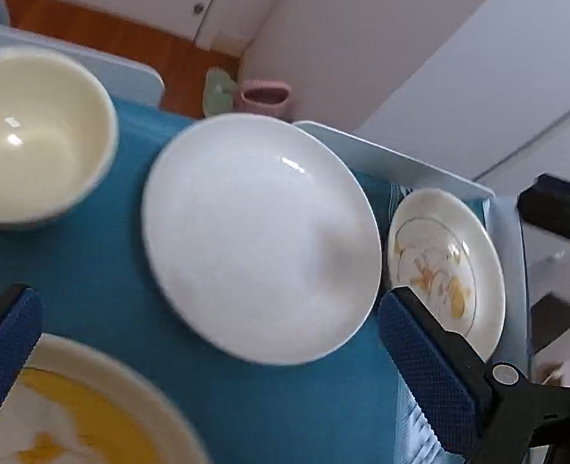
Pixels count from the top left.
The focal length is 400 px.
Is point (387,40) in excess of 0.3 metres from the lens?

yes

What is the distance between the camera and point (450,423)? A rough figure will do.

0.08 metres

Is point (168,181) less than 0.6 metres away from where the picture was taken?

yes

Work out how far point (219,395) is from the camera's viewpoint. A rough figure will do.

0.24 metres

